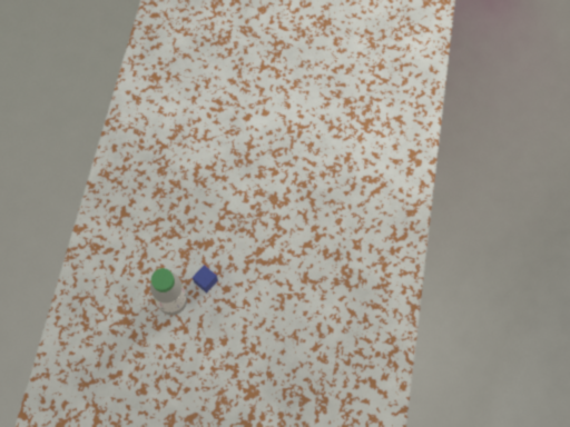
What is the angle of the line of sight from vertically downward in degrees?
23°.
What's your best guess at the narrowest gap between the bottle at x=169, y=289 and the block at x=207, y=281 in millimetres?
19 mm.
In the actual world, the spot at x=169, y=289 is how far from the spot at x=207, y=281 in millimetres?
84 mm.
